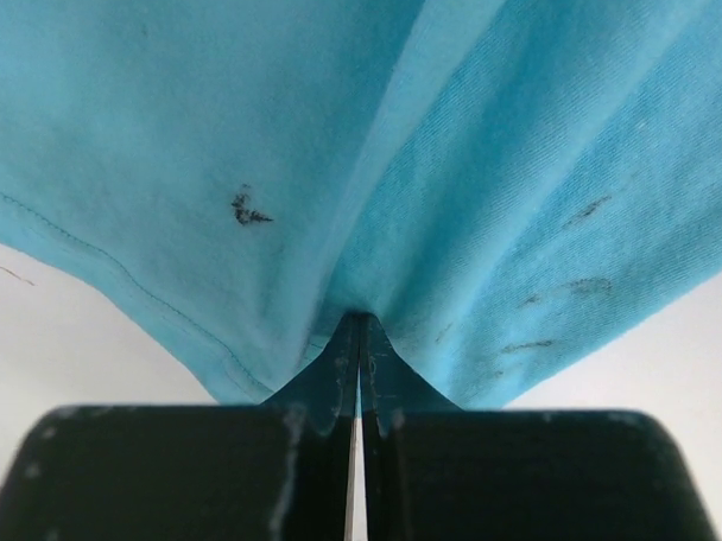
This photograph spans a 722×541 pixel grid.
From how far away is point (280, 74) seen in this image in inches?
3.98

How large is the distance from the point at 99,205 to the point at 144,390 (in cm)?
10.3

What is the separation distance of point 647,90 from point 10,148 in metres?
0.156

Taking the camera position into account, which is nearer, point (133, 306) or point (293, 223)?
point (293, 223)

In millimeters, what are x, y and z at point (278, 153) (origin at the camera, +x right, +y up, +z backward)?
(-20, 29, -113)

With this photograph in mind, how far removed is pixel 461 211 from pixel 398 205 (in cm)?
1.6

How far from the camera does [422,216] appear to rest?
11.5 centimetres

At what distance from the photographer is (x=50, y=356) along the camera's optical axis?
20.5 cm

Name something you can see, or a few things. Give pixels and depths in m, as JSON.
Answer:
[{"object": "cloth", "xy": [336, 137], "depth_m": 0.106}]

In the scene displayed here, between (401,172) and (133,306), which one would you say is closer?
(401,172)

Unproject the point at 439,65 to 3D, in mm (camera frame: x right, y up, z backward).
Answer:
(15, 40, -91)

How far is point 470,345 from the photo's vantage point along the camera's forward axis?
13.8cm

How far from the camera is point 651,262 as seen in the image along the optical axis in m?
0.105

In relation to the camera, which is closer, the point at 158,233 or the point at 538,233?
the point at 538,233

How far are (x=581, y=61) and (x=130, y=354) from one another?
18.7cm

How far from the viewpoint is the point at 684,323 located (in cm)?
12.3

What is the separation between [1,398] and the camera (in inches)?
9.45

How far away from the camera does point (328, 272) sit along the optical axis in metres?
0.130
